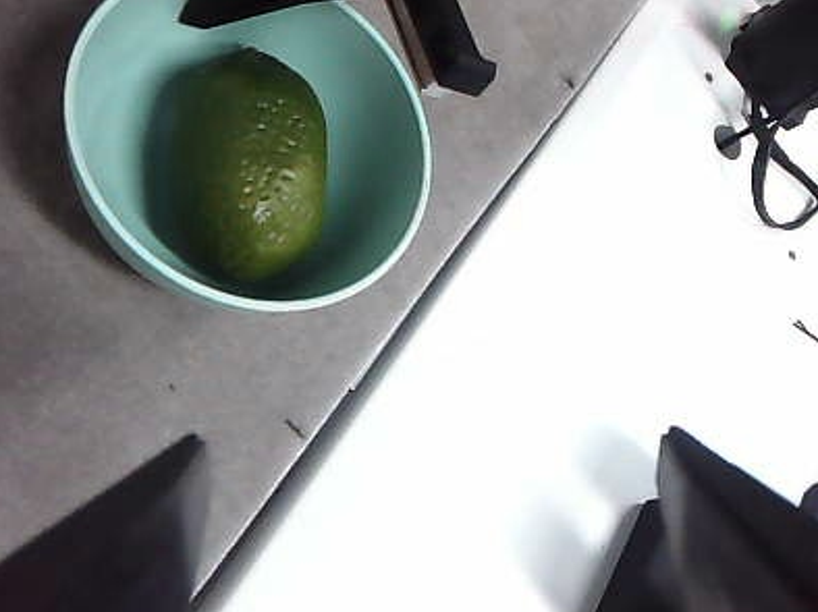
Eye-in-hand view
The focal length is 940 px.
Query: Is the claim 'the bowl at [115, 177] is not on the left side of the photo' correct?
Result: No
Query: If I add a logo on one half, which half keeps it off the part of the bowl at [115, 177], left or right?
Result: Right
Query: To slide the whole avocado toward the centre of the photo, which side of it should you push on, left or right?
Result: Left
